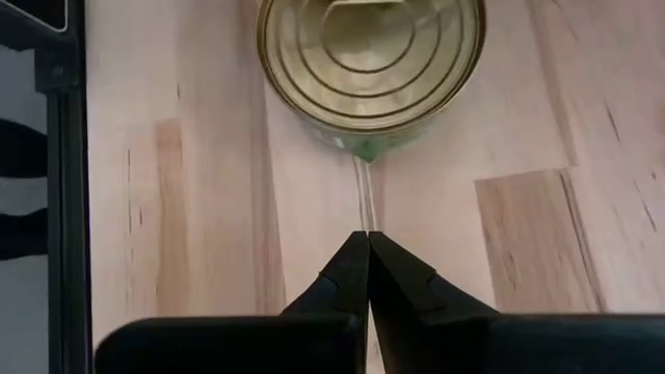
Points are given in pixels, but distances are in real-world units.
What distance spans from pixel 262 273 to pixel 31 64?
15.8 cm

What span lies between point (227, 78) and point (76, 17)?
88mm

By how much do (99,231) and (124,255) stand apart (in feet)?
0.059

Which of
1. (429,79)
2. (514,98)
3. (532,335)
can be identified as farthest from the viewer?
(514,98)

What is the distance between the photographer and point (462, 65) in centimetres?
12.6

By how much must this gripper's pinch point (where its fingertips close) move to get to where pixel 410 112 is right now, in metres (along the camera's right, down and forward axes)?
(0.016, -0.046, 0.014)

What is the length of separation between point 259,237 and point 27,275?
11.7 cm

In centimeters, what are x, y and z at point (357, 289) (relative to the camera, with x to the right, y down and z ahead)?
(0.4, 2.0, 6.8)

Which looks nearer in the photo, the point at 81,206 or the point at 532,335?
the point at 532,335

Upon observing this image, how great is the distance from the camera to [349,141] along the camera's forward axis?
13.6 centimetres

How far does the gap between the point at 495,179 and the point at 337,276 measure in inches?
4.00

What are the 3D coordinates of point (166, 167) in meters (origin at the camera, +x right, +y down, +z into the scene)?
(-0.084, -0.010, 0.162)

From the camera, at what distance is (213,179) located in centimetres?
15.9

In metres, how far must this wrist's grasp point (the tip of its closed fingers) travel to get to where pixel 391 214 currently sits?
0.041

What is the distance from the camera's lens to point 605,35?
14.7 centimetres

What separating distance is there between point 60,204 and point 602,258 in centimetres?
24.8

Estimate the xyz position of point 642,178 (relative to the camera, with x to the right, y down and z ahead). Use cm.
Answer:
(12.6, -0.4, 13.8)

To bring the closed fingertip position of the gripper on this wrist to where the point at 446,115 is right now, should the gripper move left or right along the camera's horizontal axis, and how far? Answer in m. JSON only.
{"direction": "right", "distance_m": 0.037}

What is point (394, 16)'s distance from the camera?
0.135 meters

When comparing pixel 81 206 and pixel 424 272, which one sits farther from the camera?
pixel 81 206

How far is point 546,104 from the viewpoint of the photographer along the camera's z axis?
0.480 ft

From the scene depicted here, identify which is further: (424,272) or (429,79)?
(429,79)

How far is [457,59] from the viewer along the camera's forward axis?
12.7 centimetres

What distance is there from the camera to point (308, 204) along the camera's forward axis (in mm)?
153

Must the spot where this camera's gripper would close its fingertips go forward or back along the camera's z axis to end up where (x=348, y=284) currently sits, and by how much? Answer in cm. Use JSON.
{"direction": "back", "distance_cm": 4.0}

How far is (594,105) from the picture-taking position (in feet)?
0.472

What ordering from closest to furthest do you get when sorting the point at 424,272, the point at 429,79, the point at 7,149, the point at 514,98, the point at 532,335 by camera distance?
the point at 532,335 < the point at 424,272 < the point at 429,79 < the point at 514,98 < the point at 7,149
